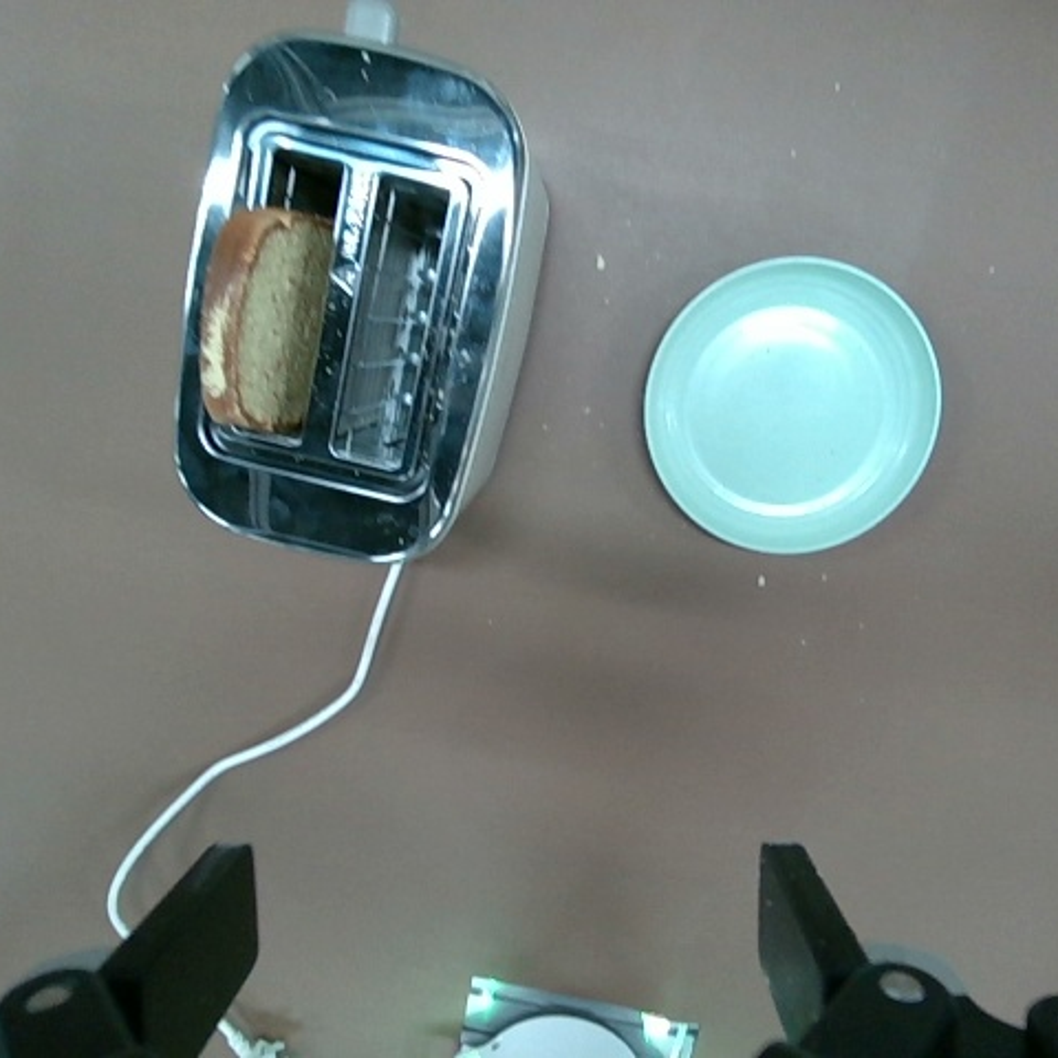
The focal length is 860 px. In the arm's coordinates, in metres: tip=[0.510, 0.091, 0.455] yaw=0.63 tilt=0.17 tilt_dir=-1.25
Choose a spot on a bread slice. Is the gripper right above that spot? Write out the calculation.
Bread slice: pixel (272, 258)
Going straight down, the gripper lands at: (584, 461)
Error right in the image ~ -0.135 m
Error up in the image ~ 0.131 m
Image right, in the arm's axes = (cos(yaw), sin(yaw)) = (cos(0.63), sin(0.63)) = (0.808, 0.589)
Image up, in the arm's axes = (-sin(yaw), cos(yaw)) = (-0.589, 0.808)
Move = error right * image right + error up * image up = -0.135 * (0.808, 0.589) + 0.131 * (-0.589, 0.808) = (-0.186, 0.026) m
Goal = tip + move = (0.510, 0.091) + (-0.186, 0.026) = (0.324, 0.117) m
Length of the move = sqrt((-0.186)**2 + 0.026**2) = 0.188 m
Lined up (within 0.02 m)? 0.188 >= 0.02, so no
